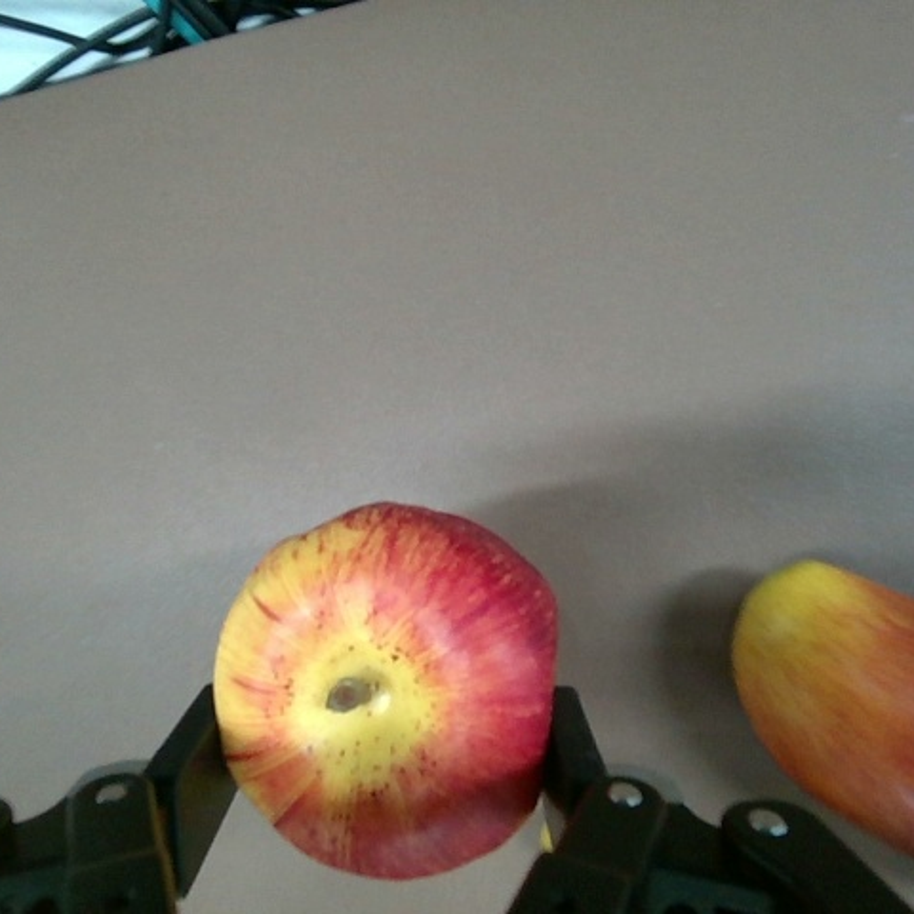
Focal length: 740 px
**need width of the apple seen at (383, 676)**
The apple seen at (383, 676): about 6.2 cm.

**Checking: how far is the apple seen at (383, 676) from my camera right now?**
Around 12.7 cm.

